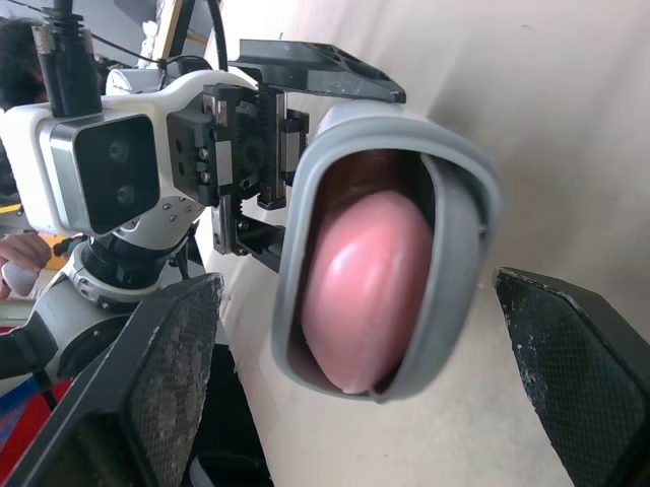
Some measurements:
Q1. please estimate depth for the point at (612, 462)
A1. 6.0 cm

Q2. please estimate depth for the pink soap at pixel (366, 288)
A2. 6.8 cm

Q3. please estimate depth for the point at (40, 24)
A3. 13.2 cm

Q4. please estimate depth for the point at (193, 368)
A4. 7.8 cm

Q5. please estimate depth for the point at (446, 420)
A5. 14.6 cm

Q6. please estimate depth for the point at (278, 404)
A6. 25.8 cm

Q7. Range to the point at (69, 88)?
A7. 13.1 cm

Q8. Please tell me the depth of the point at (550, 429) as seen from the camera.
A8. 7.5 cm

